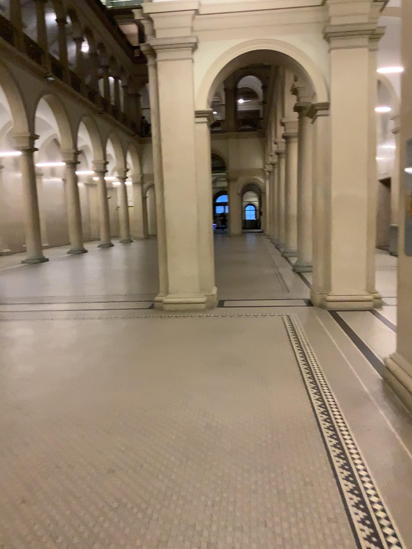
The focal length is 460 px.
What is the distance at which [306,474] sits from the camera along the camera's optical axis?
270cm

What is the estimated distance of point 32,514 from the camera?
7.82 feet

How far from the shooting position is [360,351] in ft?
15.9

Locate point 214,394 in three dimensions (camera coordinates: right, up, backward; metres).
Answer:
(0.08, -1.08, -3.90)

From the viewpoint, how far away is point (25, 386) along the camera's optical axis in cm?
422

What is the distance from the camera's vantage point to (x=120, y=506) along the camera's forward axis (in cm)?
245

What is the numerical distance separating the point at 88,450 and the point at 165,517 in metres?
0.89

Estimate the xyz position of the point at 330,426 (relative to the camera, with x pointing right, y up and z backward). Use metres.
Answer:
(0.90, -1.14, -3.27)

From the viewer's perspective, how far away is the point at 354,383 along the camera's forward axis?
4.05m

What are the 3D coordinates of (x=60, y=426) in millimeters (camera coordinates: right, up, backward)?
(-1079, -1179, -3393)

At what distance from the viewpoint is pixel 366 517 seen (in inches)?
90.6

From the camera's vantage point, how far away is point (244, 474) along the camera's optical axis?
8.92 ft

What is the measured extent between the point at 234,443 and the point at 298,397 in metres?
0.94

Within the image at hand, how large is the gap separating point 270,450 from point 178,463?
2.00 ft

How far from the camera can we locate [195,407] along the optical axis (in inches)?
144
